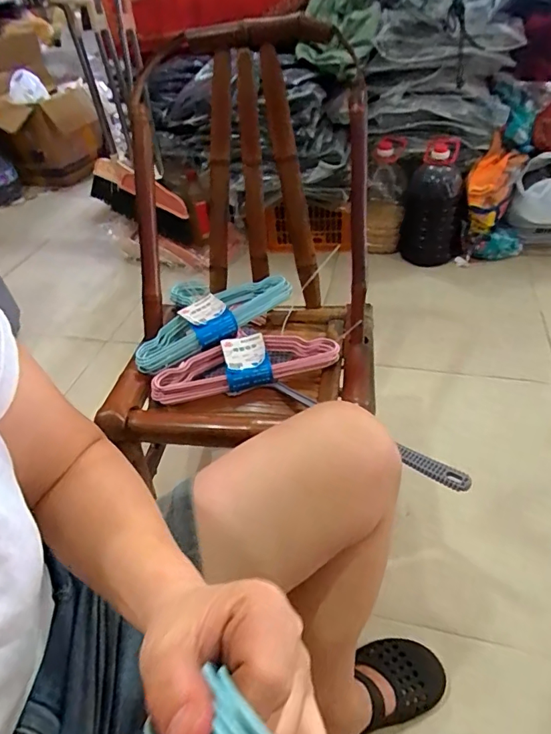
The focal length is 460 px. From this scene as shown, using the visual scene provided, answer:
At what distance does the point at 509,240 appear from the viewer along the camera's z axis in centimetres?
143.7

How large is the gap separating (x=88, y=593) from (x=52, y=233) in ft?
6.840

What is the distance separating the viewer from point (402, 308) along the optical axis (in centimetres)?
134.1

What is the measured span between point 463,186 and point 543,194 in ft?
0.698

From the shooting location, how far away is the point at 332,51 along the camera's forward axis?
1.317 meters

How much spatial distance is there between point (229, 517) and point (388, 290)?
1171 mm

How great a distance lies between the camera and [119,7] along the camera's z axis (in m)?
1.265

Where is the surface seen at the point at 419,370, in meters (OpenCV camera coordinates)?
(0.360, 0.008, 1.158)

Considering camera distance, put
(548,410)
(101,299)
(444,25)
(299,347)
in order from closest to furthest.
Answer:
1. (299,347)
2. (548,410)
3. (444,25)
4. (101,299)

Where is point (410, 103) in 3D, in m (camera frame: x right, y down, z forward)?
(0.425, -0.829, 1.462)

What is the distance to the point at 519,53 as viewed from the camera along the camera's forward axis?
4.252 ft

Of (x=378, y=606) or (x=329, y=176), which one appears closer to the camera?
(x=378, y=606)

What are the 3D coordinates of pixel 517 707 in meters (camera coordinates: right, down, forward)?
(0.339, 0.477, 0.650)

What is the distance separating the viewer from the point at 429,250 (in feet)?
5.027

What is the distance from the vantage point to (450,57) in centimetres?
132.4

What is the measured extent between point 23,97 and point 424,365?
223.7cm

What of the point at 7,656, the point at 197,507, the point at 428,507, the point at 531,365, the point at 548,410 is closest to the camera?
the point at 7,656

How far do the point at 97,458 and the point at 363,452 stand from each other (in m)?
0.238

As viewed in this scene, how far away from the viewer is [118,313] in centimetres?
158.0

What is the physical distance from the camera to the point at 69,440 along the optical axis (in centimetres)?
33.8

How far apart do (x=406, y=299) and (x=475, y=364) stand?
12.77 inches

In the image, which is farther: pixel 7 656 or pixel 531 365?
pixel 531 365

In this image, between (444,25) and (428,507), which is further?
(444,25)
